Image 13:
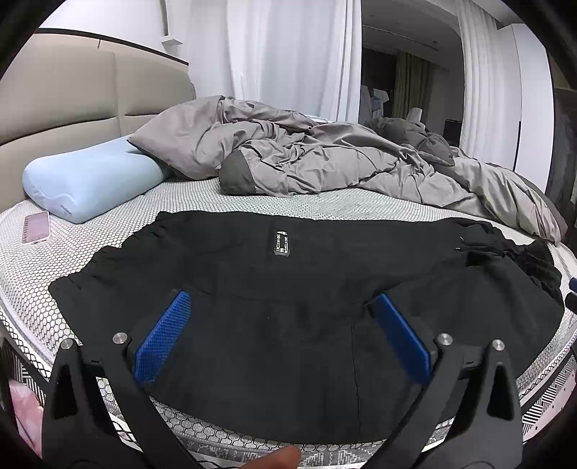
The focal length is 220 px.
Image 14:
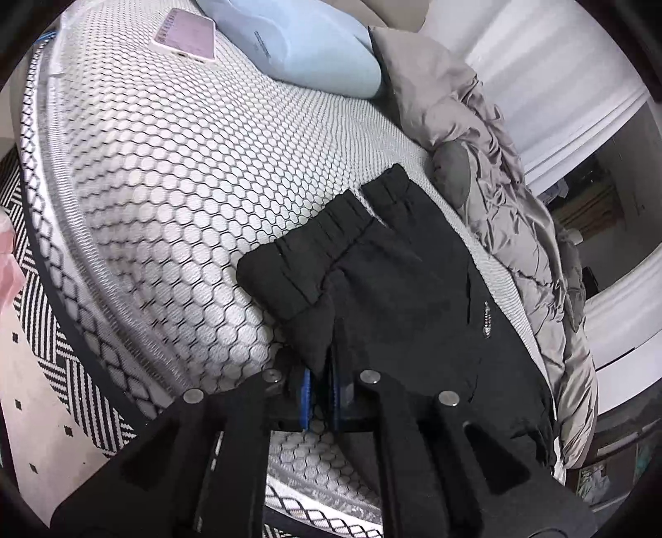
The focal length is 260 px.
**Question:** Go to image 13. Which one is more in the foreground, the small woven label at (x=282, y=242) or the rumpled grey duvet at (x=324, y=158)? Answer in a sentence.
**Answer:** That would be the small woven label.

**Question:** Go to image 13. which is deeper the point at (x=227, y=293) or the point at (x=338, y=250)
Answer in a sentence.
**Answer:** The point at (x=338, y=250) is the more distant one.

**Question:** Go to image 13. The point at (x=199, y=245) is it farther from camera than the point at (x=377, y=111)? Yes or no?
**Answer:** no

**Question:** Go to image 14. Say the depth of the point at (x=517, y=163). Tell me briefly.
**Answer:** Estimated at 0.718 m.

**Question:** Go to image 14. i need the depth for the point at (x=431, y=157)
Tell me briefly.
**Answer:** Somewhere near 0.699 m.

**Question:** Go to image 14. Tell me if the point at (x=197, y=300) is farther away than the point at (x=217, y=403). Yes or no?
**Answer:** yes

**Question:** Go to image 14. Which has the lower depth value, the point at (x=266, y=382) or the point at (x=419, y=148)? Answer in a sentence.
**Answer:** I'd say the point at (x=266, y=382).

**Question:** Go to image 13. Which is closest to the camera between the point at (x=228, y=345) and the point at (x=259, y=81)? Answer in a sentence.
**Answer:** I'd say the point at (x=228, y=345).

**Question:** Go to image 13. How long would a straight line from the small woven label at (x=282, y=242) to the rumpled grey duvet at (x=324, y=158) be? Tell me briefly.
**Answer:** Estimated: 0.472 m.

